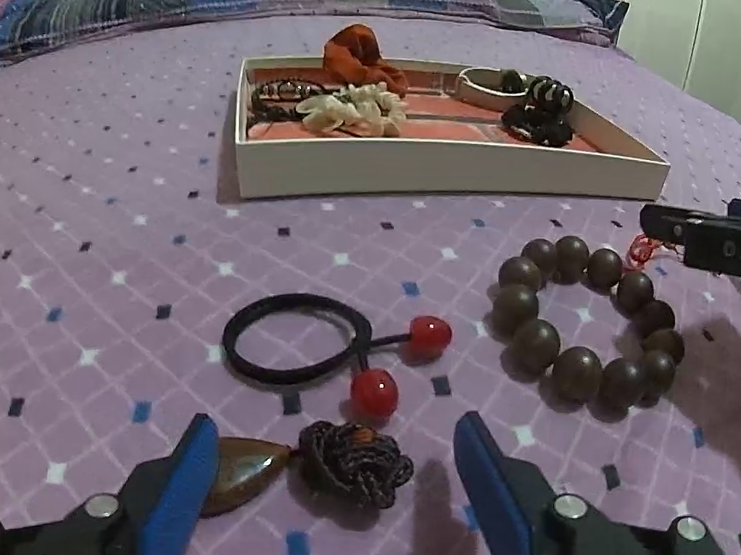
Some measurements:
From one end to the other, the black scrunchie seen at x=351, y=460 is roughly 1.3 inches.
Along the camera's viewing axis, the black scrunchie seen at x=351, y=460 is 4.5 inches out.
